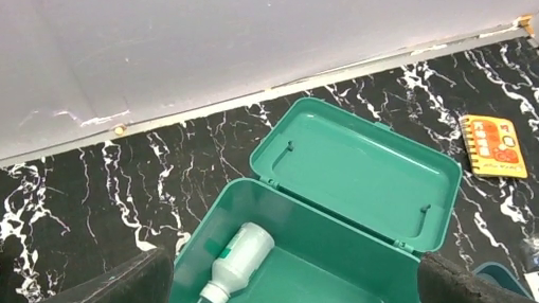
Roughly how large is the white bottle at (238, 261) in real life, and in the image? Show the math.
True span ≈ 9.9 cm
Opposite edges: (208, 302), (263, 229)
Span in the image = sqrt((263 - 208)^2 + (302 - 229)^2) = 91 px
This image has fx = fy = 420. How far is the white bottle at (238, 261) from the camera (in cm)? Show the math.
Distance = focal length * true span / span in the image = 420 * 9.9 / 91 = 45.7 cm
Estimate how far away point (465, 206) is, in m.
0.565
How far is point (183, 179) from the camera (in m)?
0.550
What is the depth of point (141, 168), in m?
0.551
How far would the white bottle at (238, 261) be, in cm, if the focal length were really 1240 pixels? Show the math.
Distance = focal length * true span / span in the image = 1240 * 9.9 / 91 = 134.9 cm
